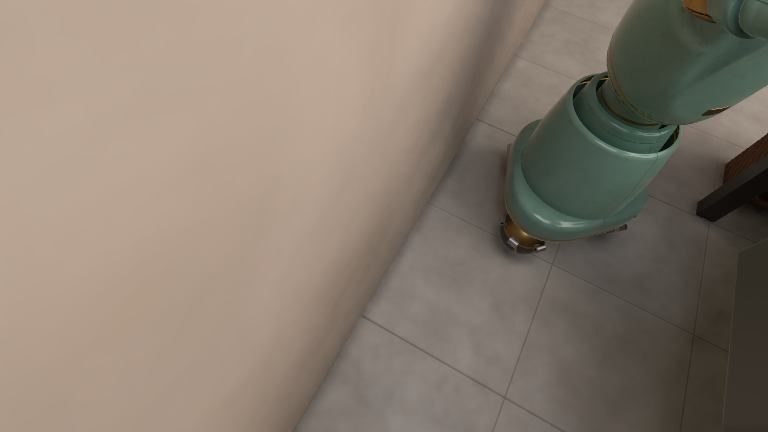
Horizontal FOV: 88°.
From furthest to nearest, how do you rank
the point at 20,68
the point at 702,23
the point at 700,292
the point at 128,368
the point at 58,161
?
the point at 700,292 → the point at 702,23 → the point at 128,368 → the point at 58,161 → the point at 20,68

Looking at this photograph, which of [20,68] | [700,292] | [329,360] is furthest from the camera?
[700,292]

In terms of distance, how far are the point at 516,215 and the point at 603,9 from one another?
168.6 centimetres

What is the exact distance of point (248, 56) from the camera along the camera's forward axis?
0.761 feet

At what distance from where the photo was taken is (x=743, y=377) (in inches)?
19.21

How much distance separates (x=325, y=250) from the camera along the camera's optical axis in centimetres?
56.6

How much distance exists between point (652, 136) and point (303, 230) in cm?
94.6

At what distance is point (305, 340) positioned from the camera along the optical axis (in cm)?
72.1

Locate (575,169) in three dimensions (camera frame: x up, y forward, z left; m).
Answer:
(0.127, 1.089, -0.525)

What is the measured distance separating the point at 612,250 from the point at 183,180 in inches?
62.05

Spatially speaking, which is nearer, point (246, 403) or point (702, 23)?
point (246, 403)

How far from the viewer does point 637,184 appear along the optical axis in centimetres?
108.1

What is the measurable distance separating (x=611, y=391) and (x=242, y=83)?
140.9 cm

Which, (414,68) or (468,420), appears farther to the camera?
(468,420)

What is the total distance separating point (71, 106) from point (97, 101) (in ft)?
0.034

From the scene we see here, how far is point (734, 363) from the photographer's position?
1.676 ft

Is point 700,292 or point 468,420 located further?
point 700,292

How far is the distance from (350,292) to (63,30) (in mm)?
810

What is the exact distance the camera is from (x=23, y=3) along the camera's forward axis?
126 millimetres

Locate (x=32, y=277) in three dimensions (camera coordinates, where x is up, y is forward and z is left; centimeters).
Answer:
(-2.7, 17.3, 15.3)

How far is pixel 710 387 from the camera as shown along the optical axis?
1255 millimetres

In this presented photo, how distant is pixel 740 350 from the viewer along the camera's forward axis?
20.16 inches

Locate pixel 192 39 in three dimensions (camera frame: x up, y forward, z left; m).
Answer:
(0.085, 0.191, 0.092)
